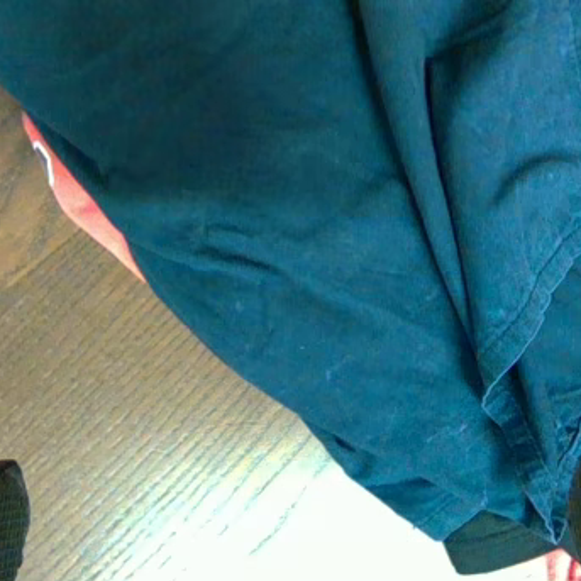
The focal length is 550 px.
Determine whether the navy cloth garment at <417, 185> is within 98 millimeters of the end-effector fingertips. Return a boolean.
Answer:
false
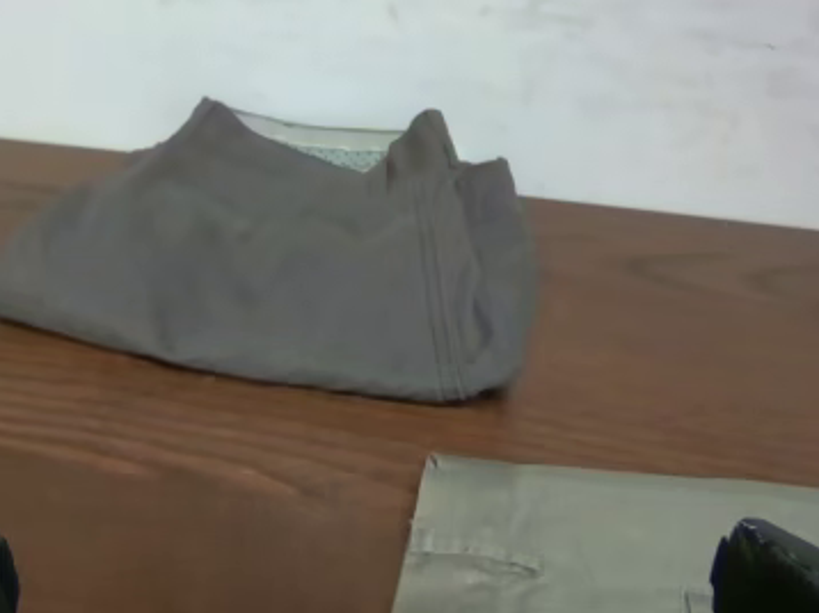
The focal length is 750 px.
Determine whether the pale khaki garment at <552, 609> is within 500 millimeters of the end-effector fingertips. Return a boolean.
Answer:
true
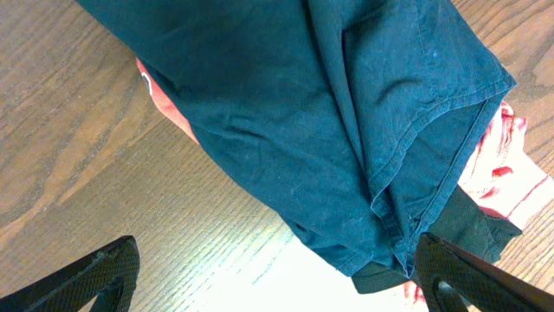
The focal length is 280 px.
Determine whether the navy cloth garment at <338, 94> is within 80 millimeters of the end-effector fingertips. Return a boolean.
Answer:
false
